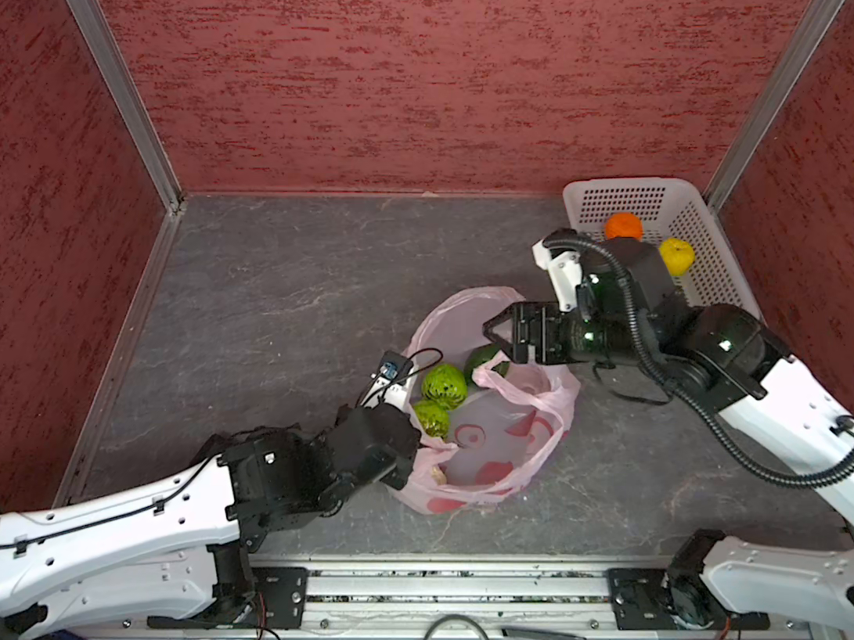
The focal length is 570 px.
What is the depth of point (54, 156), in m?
0.885
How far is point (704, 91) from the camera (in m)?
1.080
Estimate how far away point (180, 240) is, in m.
1.161
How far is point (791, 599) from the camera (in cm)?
54.9
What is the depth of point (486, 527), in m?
0.816
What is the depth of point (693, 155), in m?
1.195
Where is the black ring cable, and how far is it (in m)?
(459, 615), 0.747 m
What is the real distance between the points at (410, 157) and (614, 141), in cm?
42.0
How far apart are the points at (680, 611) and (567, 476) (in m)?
0.212
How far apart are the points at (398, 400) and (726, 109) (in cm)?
90.2
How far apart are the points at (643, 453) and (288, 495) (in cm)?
62.0
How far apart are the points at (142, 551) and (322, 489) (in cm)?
15.2
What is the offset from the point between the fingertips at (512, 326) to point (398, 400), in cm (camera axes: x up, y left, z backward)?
-7.7, 13.8, 5.5
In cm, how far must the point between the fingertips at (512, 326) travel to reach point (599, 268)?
20.9
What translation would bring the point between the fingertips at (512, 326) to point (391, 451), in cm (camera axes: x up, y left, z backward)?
-9.1, 14.0, 17.6
